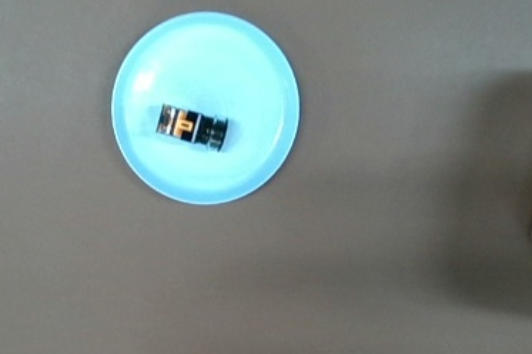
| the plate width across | 0.19 metres. |
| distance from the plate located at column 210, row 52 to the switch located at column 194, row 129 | 0.08 metres. |
